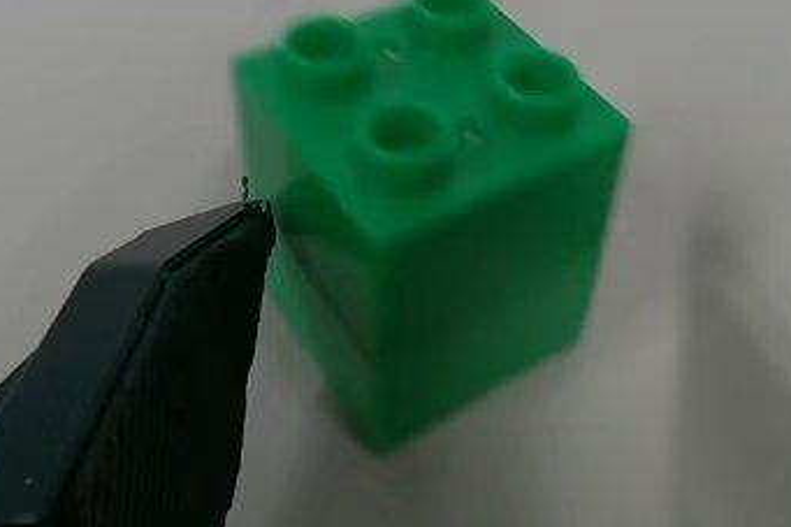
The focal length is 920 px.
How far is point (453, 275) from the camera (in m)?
0.088
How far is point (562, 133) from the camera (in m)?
0.090
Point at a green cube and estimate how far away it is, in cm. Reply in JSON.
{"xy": [432, 154], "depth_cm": 8.1}
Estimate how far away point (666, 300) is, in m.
0.120
